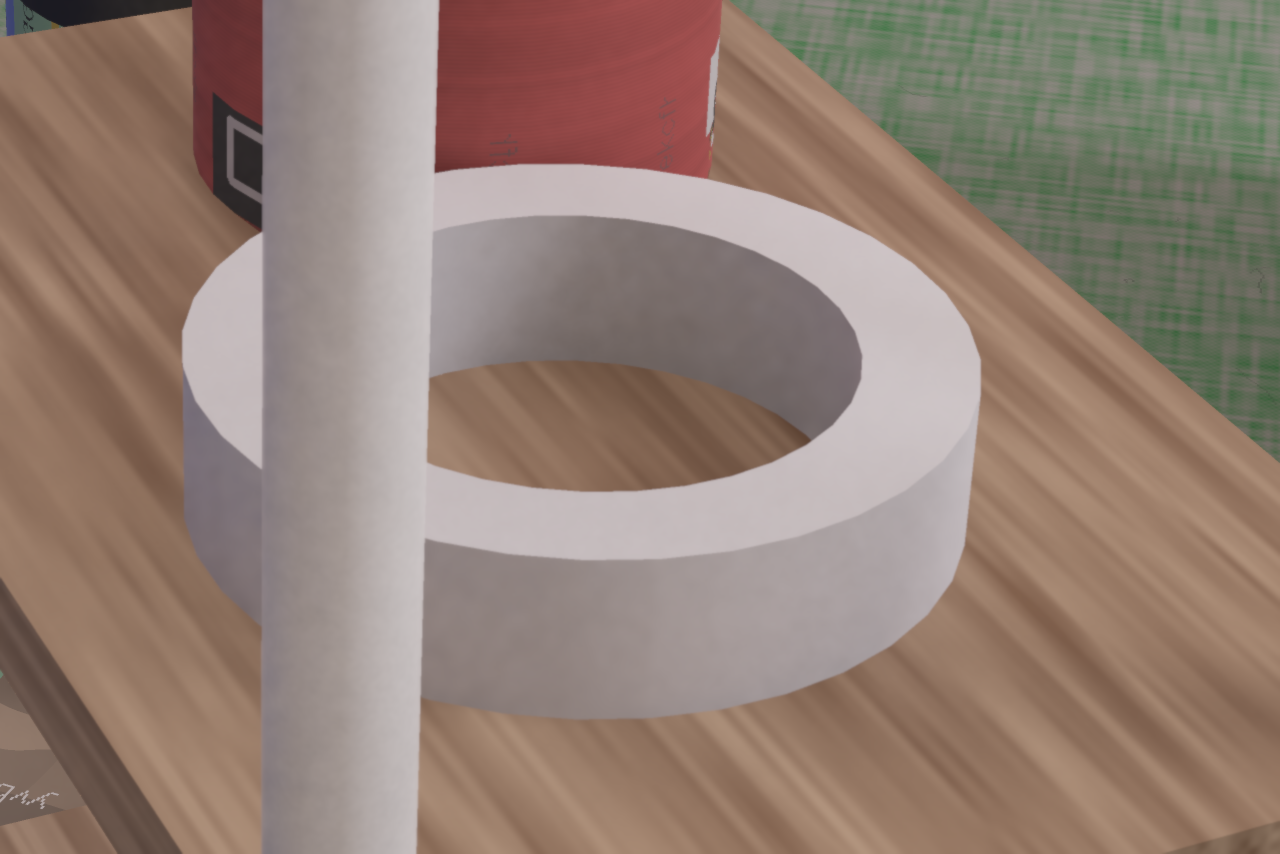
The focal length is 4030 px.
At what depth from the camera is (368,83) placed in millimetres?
376

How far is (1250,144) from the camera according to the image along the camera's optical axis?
1.072m

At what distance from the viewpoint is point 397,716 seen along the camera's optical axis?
416mm

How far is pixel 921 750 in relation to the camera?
1.671ft

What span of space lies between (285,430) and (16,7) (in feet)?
1.233

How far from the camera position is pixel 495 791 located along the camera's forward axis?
497mm

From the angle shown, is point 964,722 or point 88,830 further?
point 88,830

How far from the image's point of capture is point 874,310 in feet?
1.832

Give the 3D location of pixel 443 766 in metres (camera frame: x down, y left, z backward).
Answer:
(0.042, 0.024, -0.501)

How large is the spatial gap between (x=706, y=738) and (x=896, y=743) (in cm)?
2.4

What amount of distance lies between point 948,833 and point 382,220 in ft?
0.473

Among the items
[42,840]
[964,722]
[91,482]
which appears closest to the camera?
[964,722]

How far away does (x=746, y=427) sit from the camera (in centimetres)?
57.7

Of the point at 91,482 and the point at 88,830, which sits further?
the point at 88,830

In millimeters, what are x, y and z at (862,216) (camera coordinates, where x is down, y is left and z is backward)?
(-33, -35, -635)

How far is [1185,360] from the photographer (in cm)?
96.9

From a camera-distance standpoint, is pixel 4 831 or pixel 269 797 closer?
pixel 269 797

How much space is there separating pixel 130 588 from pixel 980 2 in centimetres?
64.7

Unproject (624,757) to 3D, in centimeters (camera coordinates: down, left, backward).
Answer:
(4.1, 0.2, -50.5)

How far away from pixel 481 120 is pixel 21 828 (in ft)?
0.742

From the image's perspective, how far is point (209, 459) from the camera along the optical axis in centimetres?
52.7

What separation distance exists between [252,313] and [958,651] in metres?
0.107

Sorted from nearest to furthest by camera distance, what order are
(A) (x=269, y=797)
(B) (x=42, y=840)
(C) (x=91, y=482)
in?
1. (A) (x=269, y=797)
2. (C) (x=91, y=482)
3. (B) (x=42, y=840)
